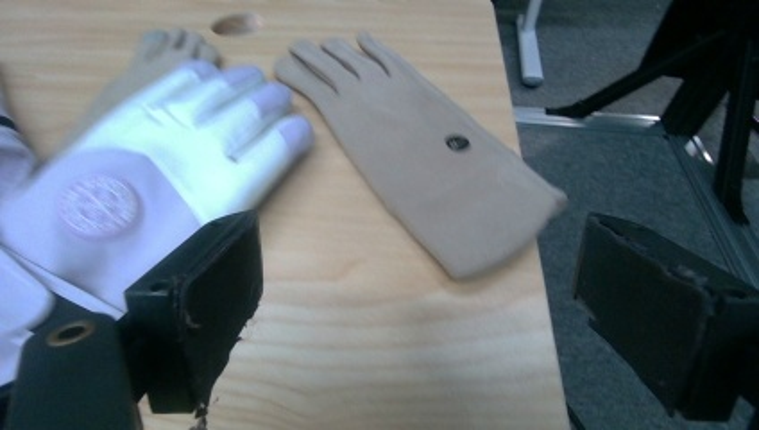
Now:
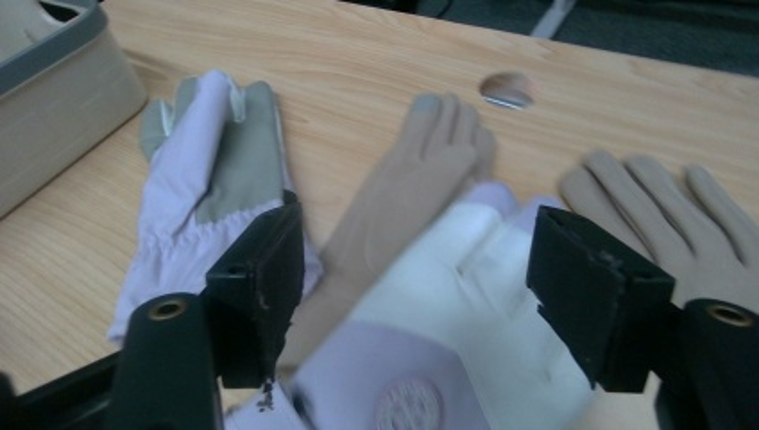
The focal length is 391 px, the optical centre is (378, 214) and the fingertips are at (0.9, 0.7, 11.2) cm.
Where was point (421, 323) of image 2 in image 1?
[110, 140]
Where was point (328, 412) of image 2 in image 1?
[13, 222]
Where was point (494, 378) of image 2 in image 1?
[184, 167]
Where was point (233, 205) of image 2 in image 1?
out of view
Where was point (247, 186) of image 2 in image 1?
out of view
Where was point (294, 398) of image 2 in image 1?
out of view
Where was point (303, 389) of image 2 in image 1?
out of view
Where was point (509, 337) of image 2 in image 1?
[197, 139]
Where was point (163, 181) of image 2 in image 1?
out of view
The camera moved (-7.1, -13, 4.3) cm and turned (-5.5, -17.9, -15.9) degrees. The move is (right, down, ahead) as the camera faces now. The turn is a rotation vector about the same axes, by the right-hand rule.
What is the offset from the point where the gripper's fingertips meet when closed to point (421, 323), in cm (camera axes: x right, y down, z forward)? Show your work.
Match in image 1: (110, 140)
Lens distortion: small
With the camera's turn undone = (110, 140) rotated by (5.5, 17.9, 15.9) degrees = (286, 65)
Parallax in y = 65 - 323 = -258 px
Pixels from centre = 65 - 214 = -149 px
Depth = (focal length * move down - pixels from centre * move ahead) / parallax = (391 * (-13) - (-149) * 4.3) / (-258) = (-5083 - (-640.7)) / (-258) = -4442.3 / (-258) = 17.2 cm
Right of the camera = (x - centre x) * depth / focal length = (421 - 378) * 17.2 / 391 = 1.9 cm
Down from the camera = (y - centre y) * depth / focal length = (323 - 214) * 17.2 / 391 = 4.8 cm
Offset = (right, down, depth) - fingertips = (1.9, 4.8, 17.2) - (0.9, 0.7, 11.2) = (1.0, 4.1, 6.0) cm
Would closing now pinch that exact spot? no
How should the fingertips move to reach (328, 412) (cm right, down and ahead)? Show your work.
Match in image 1: (13, 222)
Lens distortion: small
With the camera's turn undone = (13, 222) rotated by (5.5, 17.9, 15.9) degrees = (204, 119)
Parallax in y = 119 - 412 = -293 px
Pixels from centre = 119 - 214 = -95 px
Depth = (focal length * move down - pixels from centre * move ahead) / parallax = (391 * (-13) - (-95) * 4.3) / (-293) = (-5083 - (-408.5)) / (-293) = -4674.5 / (-293) = 16.0 cm
Right of the camera = (x - centre x) * depth / focal length = (328 - 378) * 16.0 / 391 = -2.0 cm
Down from the camera = (y - centre y) * depth / focal length = (412 - 214) * 16.0 / 391 = 8.1 cm
Offset = (right, down, depth) - fingertips = (-2.0, 8.1, 16.0) - (0.9, 0.7, 11.2) = (-2.9, 7.4, 4.8) cm
Would closing now pinch that exact spot? no
